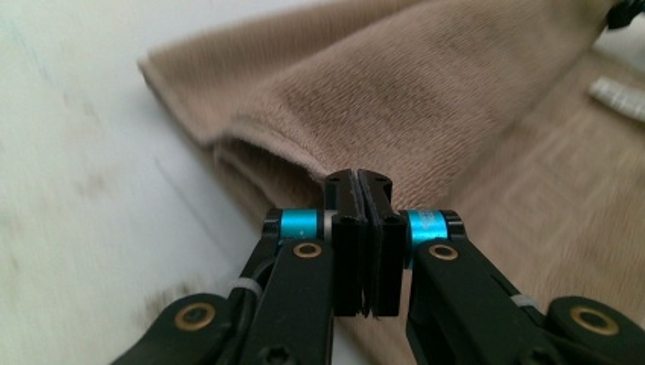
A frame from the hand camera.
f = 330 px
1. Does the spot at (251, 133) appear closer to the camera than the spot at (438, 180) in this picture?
yes
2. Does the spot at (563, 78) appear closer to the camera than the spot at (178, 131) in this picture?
no
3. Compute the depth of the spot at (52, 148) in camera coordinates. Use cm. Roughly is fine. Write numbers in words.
sixteen centimetres
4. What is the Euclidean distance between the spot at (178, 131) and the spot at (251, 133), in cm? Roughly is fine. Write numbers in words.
seven centimetres
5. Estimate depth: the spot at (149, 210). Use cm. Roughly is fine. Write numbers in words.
fifteen centimetres
